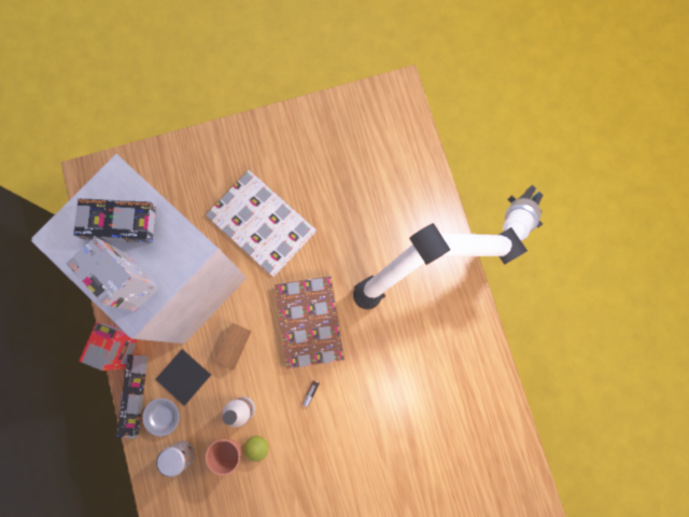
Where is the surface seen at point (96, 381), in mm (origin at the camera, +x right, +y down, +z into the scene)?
(-820, 408, 1948)

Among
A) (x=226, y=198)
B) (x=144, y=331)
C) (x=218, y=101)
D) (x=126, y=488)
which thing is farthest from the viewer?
(x=218, y=101)

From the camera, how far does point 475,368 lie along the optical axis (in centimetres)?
153.8

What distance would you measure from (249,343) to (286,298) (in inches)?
5.94

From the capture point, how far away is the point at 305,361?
1.493 meters

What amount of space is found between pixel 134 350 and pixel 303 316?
0.444 metres

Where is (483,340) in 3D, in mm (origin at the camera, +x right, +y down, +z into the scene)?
(353, 209, 1550)

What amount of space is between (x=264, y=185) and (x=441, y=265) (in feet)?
1.669

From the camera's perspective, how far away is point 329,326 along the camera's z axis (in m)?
1.509

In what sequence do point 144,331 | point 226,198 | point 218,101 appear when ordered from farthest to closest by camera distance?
point 218,101
point 226,198
point 144,331

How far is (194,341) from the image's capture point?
1.525 metres

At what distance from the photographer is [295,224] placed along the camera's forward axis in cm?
156.6

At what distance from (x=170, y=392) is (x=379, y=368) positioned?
1.742 feet

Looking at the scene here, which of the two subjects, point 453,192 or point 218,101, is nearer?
point 453,192

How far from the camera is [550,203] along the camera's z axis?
251.7 cm

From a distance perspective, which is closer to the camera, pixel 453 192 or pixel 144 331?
pixel 144 331

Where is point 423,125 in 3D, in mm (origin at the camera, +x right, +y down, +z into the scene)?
(213, -358, 1638)

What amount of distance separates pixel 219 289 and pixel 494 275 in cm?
139.7

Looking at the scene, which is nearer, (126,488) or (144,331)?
(144,331)

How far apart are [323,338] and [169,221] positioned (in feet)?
1.751

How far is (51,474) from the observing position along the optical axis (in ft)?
4.883

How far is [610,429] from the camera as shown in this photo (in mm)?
2378

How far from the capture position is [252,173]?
158.4 centimetres
